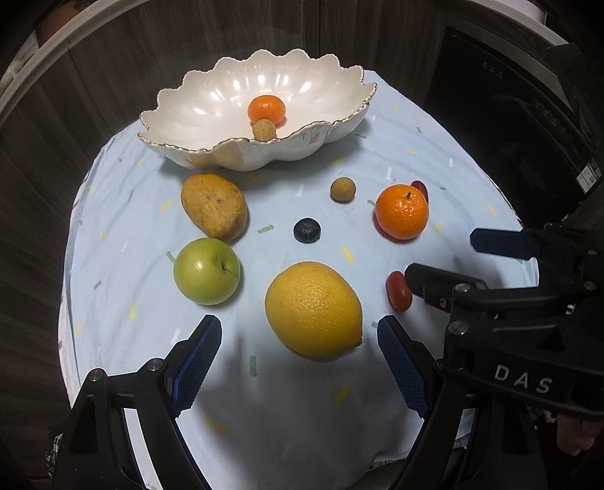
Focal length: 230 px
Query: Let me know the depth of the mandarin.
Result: 225 mm.
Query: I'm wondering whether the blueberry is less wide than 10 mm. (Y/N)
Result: N.
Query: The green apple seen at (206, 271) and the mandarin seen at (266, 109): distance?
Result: 198 mm.
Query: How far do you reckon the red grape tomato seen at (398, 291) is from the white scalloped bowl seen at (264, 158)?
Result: 148 mm.
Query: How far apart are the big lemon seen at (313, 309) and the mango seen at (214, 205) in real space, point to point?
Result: 117 mm.
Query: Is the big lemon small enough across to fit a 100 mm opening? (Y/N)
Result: Y.
